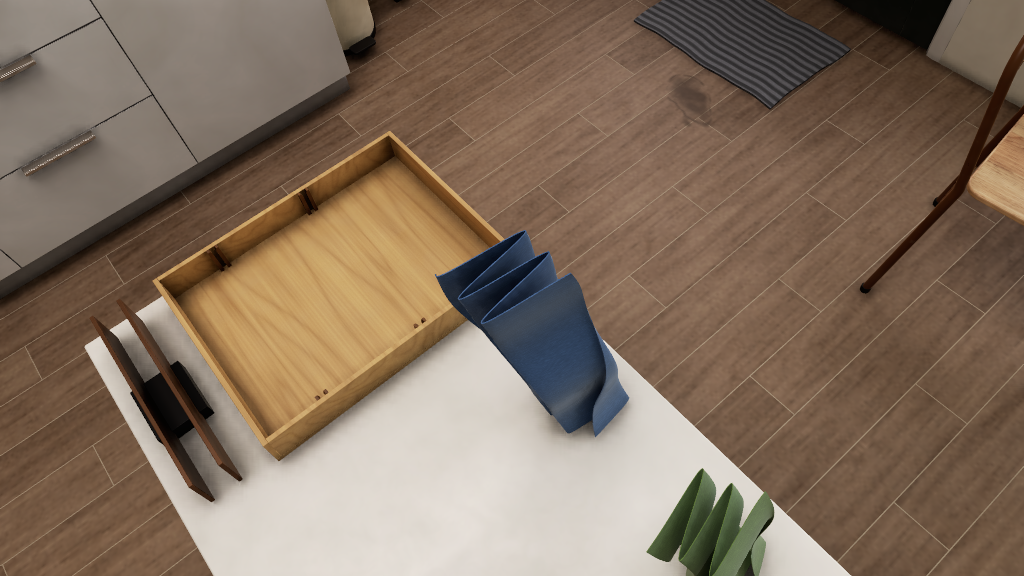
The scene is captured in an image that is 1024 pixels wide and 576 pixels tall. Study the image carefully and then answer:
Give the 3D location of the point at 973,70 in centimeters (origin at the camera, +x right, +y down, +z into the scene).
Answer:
(147.9, -69.7, 235.9)

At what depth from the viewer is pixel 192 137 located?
2242mm

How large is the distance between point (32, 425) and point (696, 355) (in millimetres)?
1806

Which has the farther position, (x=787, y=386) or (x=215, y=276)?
(x=787, y=386)

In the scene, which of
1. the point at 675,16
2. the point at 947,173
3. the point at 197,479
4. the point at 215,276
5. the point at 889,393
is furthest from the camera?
the point at 675,16

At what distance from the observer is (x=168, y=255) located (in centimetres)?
227.5

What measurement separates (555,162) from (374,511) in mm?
1556

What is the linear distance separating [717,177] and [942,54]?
899 millimetres

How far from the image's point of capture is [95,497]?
1.881 m

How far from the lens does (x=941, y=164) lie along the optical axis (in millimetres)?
2218

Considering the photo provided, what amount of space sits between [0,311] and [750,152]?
234.0 centimetres

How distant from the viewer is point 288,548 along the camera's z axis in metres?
0.979

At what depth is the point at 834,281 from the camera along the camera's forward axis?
6.681 feet

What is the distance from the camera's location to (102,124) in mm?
2031

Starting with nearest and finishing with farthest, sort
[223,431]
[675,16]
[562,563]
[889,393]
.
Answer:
[562,563]
[223,431]
[889,393]
[675,16]

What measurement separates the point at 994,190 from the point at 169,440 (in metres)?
1.687

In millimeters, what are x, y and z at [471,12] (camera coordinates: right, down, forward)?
(-152, -1037, 2769)

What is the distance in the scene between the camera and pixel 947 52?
2392 mm

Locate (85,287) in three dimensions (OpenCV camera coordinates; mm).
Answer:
(-1296, -2, 2236)

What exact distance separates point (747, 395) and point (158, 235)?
1826mm

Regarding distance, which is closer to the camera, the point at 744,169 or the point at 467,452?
the point at 467,452

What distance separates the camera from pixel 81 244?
230.0 centimetres

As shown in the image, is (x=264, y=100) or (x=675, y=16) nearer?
(x=264, y=100)
